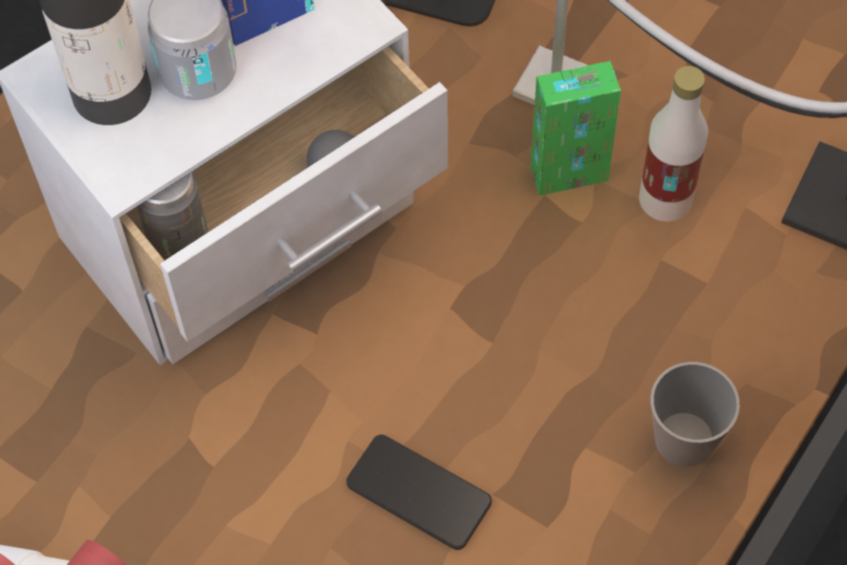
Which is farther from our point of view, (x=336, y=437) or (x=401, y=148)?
(x=336, y=437)

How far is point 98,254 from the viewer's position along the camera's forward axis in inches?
72.51

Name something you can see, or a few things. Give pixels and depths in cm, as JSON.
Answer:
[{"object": "jar", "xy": [191, 47], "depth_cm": 163.9}, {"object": "phone", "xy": [419, 492], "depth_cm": 183.9}]

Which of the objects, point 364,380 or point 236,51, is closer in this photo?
point 236,51

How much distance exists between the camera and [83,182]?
1671 millimetres

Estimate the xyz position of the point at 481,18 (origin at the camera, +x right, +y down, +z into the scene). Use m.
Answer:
(0.068, -0.310, 2.124)

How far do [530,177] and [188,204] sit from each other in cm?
47.4

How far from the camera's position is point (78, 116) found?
1.71 m

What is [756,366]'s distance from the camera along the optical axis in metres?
1.91

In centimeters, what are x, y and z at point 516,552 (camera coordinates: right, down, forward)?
(9.4, 27.1, 181.6)

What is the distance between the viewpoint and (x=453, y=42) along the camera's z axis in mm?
2119

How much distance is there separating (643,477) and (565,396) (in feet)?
0.39

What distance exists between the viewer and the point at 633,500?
6.038ft

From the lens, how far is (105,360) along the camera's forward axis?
1926 millimetres

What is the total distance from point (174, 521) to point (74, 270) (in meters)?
0.32

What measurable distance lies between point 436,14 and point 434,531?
25.40 inches

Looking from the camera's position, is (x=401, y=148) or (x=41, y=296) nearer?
(x=401, y=148)

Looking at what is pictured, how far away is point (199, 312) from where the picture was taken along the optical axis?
1.73 meters
